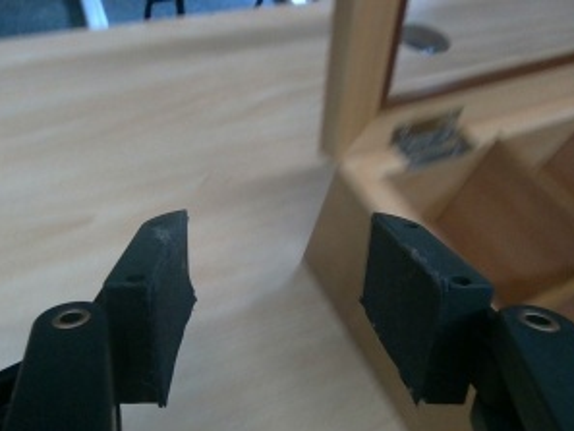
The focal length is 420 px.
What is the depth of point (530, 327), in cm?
6.6
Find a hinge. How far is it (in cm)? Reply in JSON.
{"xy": [428, 140], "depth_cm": 18.2}
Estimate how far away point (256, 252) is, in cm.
23.0
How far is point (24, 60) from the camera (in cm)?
31.4
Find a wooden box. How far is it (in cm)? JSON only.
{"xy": [534, 201], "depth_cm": 17.9}
